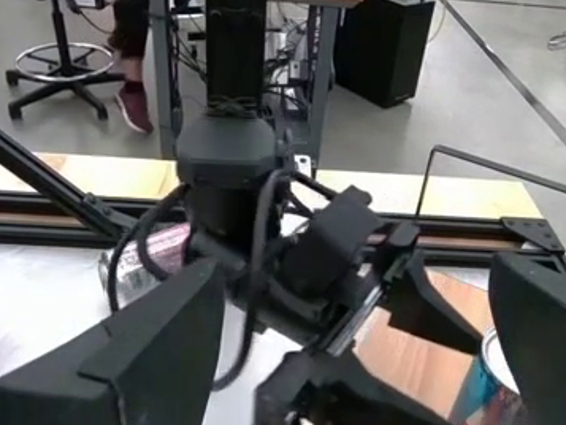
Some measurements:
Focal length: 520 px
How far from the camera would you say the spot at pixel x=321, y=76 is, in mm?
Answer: 1891mm.
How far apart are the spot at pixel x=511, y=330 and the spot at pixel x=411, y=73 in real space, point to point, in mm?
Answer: 3012mm.
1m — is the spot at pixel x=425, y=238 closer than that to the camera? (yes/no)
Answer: Yes.
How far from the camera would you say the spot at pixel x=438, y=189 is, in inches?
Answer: 27.9in.
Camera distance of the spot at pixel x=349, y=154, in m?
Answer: 2.476m.
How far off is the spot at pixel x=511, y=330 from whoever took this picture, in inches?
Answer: 3.8in.
